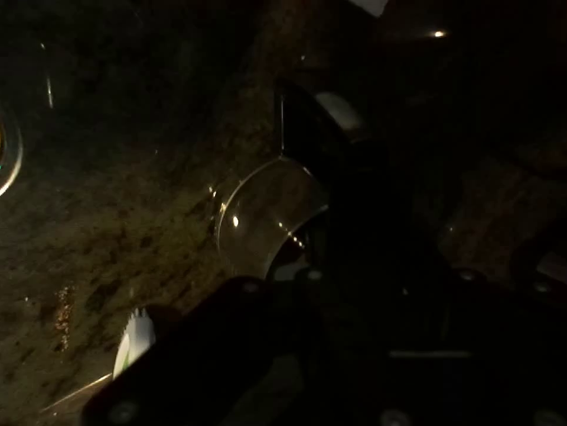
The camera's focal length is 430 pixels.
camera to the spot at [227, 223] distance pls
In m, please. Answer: 0.377
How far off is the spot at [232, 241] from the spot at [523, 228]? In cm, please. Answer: 39.0
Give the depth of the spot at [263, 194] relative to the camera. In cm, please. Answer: 35.2
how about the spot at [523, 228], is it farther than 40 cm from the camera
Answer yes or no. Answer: Yes.
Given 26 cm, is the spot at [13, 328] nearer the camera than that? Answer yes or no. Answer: No.
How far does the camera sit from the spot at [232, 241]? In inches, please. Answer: 14.5
